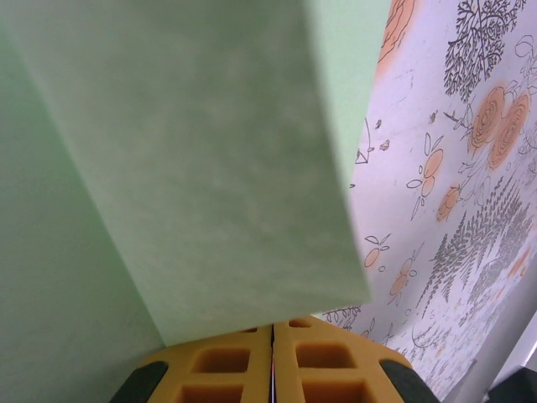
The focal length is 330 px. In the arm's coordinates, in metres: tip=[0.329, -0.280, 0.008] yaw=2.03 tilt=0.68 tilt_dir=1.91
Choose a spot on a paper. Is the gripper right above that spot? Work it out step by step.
Paper: at (193, 151)
Where the gripper would land: (268, 321)
Offset right in the picture ~ -0.019 m
Offset up in the picture ~ 0.059 m
Picture right, in the arm's axes = (cos(yaw), sin(yaw)) = (cos(2.03), sin(2.03)) = (-0.443, 0.896)
Picture up, in the arm's axes = (-sin(yaw), cos(yaw)) = (-0.896, -0.443)
Move = offset right * picture right + offset up * picture up = -0.019 * (-0.443, 0.896) + 0.059 * (-0.896, -0.443) = (-0.044, -0.043) m
New position = tip + move = (0.329, -0.280) + (-0.044, -0.043) = (0.285, -0.323) m
Distance to move = sqrt((-0.044)**2 + (-0.043)**2) = 0.062 m
Lined up (within 0.02 m)? 0.062 >= 0.02, so no
